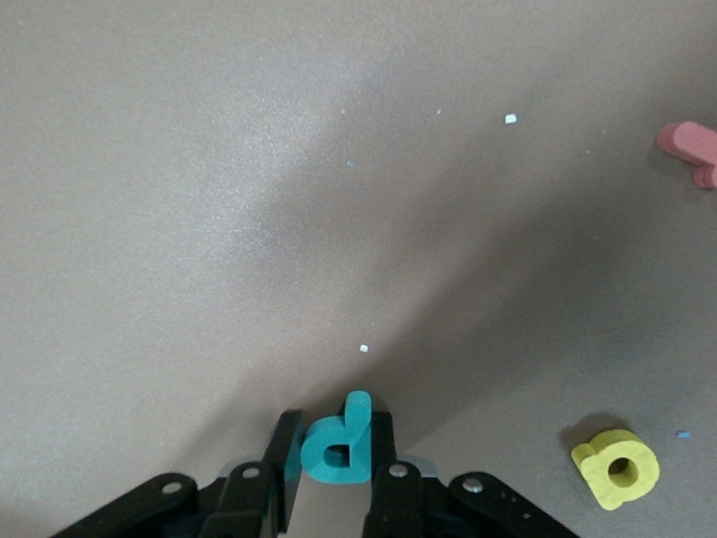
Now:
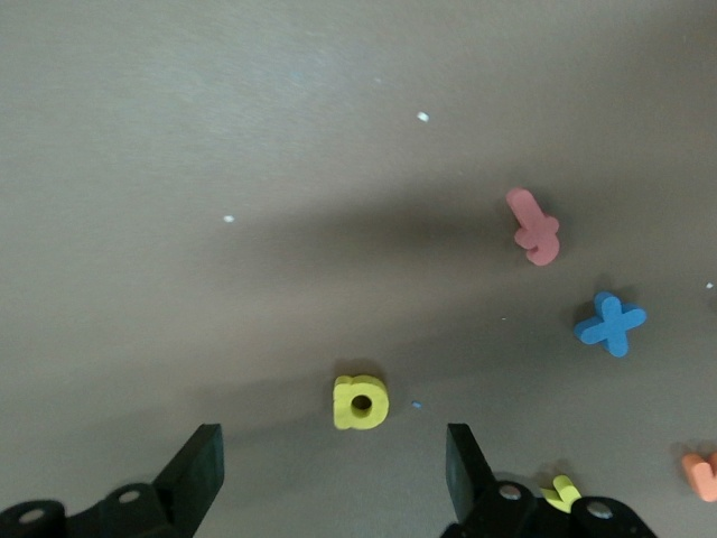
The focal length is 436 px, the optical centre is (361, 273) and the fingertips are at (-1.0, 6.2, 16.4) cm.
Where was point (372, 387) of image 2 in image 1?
[623, 444]
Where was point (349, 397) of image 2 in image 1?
[603, 469]
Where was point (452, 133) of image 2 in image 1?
[553, 116]
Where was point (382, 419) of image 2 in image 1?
[657, 475]
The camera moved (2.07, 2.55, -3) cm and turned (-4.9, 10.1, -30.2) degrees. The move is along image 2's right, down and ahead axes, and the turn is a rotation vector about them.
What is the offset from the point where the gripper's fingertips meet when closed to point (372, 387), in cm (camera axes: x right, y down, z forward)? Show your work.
Same point in image 1: (623, 444)
Lens distortion: small
Without the rotation = (623, 444) rotated by (4.9, -10.1, 30.2) degrees = (426, 472)
Shift in y = 472 - 387 = 85 px
Pixels from centre = 472 - 273 = 199 px
Depth = (focal length * move down - pixels from centre * move ahead) / shift = (436 * 2.55 - 199 * (-3)) / 85 = (1111.8 - (-597)) / 85 = 1708.8 / 85 = 20.1 cm
Right of the camera = (x - centre x) * depth / focal length = (372 - 361) * 20.1 / 436 = 0.5 cm
Down from the camera = (y - centre y) * depth / focal length = (387 - 273) * 20.1 / 436 = 5.3 cm
Offset = (right, down, depth) - fingertips = (0.5, 5.3, 20.1) - (-1.0, 6.2, 16.4) = (1.5, -0.9, 3.7) cm
Would the fingertips close on that exact spot? no
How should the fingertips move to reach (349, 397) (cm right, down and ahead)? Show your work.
Same point in image 1: (603, 469)
Lens distortion: small
Without the rotation = (603, 469) rotated by (4.9, -10.1, 30.2) degrees = (400, 484)
Shift in y = 484 - 397 = 87 px
Pixels from centre = 484 - 273 = 211 px
Depth = (focal length * move down - pixels from centre * move ahead) / shift = (436 * 2.55 - 211 * (-3)) / 87 = (1111.8 - (-633)) / 87 = 1744.8 / 87 = 20.1 cm
Right of the camera = (x - centre x) * depth / focal length = (349 - 361) * 20.1 / 436 = -0.6 cm
Down from the camera = (y - centre y) * depth / focal length = (397 - 273) * 20.1 / 436 = 5.7 cm
Offset = (right, down, depth) - fingertips = (-0.6, 5.7, 20.1) - (-1.0, 6.2, 16.4) = (0.4, -0.5, 3.7) cm
Would the fingertips close on that exact spot? no
